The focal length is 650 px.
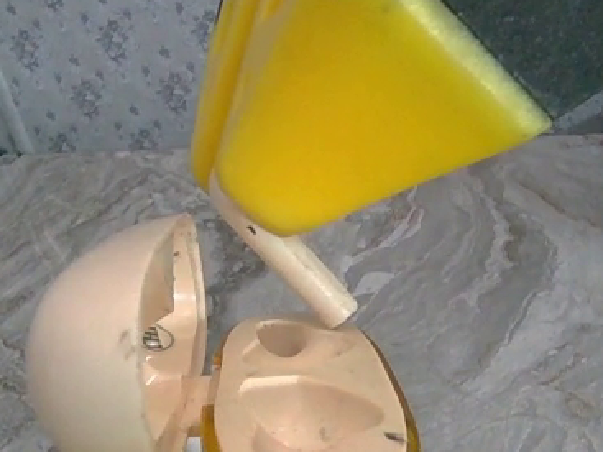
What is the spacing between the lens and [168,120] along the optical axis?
780mm

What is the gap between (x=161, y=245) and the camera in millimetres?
79

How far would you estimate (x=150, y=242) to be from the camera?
7.7 centimetres

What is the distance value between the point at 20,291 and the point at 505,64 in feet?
1.645

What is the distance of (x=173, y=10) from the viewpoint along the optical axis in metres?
0.705

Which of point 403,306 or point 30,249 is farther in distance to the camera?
point 30,249

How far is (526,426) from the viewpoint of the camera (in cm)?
33.3

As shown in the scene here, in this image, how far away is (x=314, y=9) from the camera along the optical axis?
0.071 metres

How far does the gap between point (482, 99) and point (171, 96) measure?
0.723m

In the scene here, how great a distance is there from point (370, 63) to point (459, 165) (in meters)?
0.017

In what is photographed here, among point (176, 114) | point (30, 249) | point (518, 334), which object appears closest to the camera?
point (518, 334)

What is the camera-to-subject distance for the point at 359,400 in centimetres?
7.1

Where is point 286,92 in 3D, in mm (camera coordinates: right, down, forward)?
(-2, -16, 77)

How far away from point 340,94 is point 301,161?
1.1 cm

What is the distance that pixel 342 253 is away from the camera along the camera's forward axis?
489 millimetres

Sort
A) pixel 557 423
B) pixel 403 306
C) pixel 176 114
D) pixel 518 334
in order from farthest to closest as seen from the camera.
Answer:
pixel 176 114 > pixel 403 306 > pixel 518 334 > pixel 557 423

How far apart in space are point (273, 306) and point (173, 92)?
39.9cm

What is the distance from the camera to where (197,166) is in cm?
10.5

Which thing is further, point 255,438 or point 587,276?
point 587,276

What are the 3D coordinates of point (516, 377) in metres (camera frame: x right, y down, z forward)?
(0.122, 0.086, 0.363)

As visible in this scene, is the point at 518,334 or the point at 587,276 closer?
the point at 518,334

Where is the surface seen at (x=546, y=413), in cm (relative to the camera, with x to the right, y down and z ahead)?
(13.0, 10.0, 33.9)

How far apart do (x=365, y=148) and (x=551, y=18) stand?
25mm
